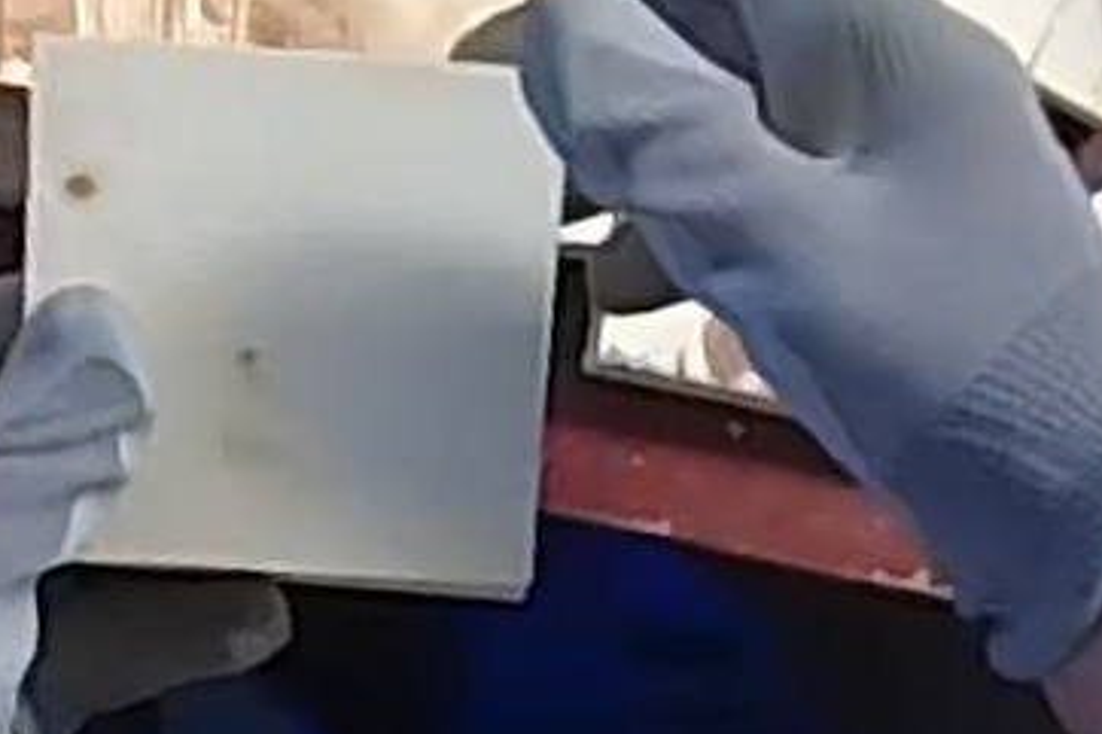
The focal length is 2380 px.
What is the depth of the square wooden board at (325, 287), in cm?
41.8
